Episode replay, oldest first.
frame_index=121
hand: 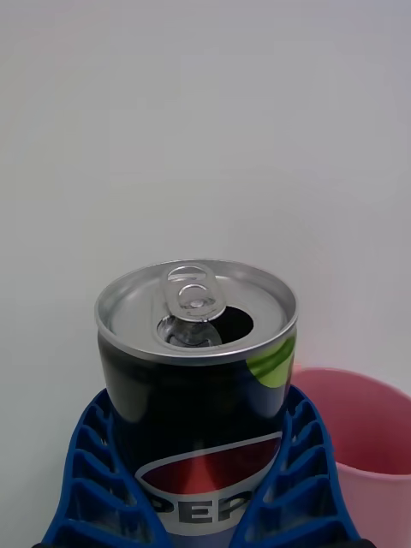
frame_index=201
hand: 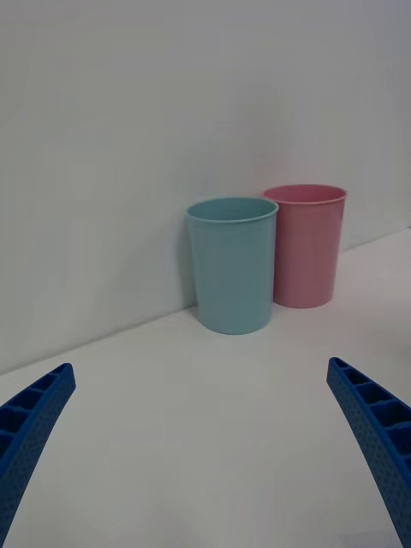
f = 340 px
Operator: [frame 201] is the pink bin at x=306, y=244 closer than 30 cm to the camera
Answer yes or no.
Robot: No.
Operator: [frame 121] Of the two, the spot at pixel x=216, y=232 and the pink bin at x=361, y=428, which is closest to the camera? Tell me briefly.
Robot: The spot at pixel x=216, y=232, I think.
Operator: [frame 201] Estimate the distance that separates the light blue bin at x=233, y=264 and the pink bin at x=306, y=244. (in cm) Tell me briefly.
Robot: The distance is about 15.8 cm.
